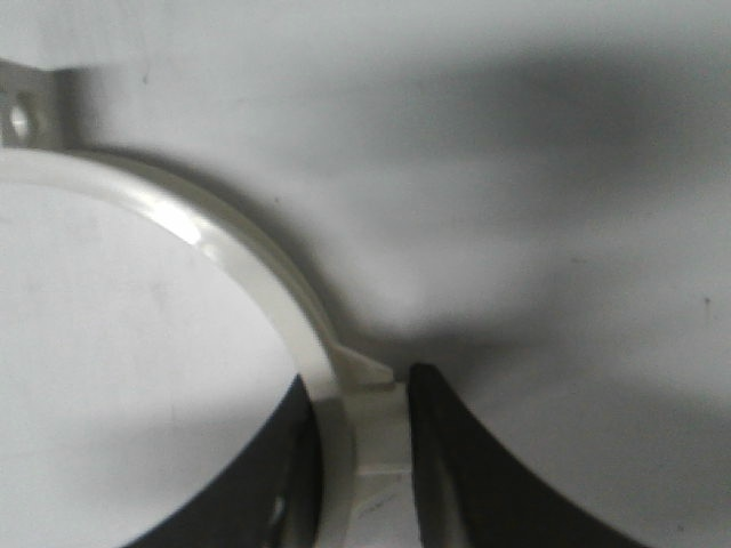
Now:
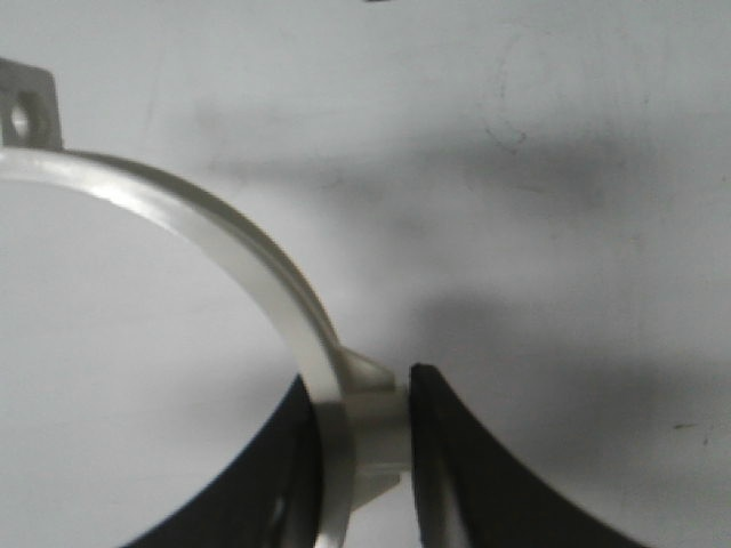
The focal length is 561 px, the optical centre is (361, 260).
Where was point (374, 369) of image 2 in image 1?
moved
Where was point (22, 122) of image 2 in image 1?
moved
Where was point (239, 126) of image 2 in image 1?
out of view
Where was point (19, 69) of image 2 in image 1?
moved
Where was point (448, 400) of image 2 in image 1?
on the gripper
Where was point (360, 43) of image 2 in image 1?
out of view
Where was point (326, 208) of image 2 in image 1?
out of view
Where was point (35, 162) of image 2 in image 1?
moved
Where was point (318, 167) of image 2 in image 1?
out of view
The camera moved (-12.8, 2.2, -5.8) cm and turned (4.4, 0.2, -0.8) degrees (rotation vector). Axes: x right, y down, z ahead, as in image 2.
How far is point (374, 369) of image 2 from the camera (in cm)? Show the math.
In image 1: it moved, so can't triangulate
Depth ≈ 10.6 cm
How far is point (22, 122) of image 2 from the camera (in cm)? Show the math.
In image 1: it moved, so can't triangulate
Depth ≈ 10.7 cm
